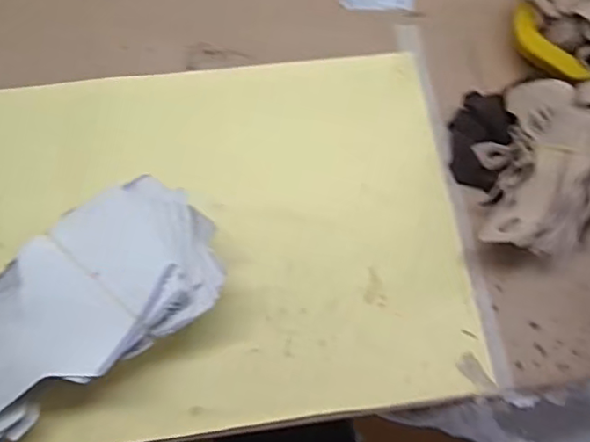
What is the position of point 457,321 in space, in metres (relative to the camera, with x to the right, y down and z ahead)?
(0.135, 0.083, 0.502)

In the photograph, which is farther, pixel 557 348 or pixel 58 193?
pixel 557 348

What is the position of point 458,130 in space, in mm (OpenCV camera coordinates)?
(148, -84, 538)

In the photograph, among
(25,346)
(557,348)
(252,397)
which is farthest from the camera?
(557,348)

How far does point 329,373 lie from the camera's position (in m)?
0.47

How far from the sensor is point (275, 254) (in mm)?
496

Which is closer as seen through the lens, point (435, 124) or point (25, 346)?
point (25, 346)

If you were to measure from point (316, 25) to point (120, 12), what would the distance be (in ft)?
0.62

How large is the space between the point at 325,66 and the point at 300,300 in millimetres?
224

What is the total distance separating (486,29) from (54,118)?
413 mm

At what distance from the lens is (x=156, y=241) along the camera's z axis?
0.39 meters

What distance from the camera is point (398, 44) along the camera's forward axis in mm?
555

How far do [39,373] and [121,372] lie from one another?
84 millimetres

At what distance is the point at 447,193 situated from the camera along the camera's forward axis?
0.53m

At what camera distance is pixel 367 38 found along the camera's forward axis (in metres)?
0.56

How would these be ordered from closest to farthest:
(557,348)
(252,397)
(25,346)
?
(25,346)
(252,397)
(557,348)

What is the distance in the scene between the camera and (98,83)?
47.4 cm

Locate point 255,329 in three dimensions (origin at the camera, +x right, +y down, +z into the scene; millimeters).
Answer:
(-34, 89, 473)

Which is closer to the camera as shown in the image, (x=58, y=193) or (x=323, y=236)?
(x=58, y=193)

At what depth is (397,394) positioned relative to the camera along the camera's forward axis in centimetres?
48.1

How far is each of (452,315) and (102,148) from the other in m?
0.33

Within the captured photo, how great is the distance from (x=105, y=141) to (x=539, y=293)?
0.39 metres

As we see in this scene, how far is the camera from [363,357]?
0.48 metres
